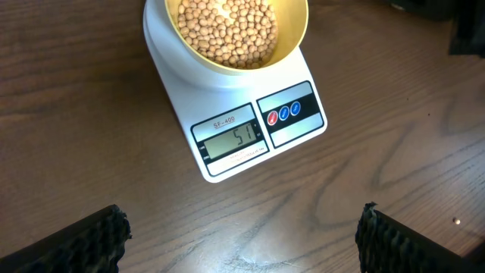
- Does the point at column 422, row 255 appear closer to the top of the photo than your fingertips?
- no
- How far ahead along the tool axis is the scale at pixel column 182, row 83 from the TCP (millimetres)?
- around 165 millimetres
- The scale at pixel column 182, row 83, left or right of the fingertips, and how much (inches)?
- left 2.4 inches
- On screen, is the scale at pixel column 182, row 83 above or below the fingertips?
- above
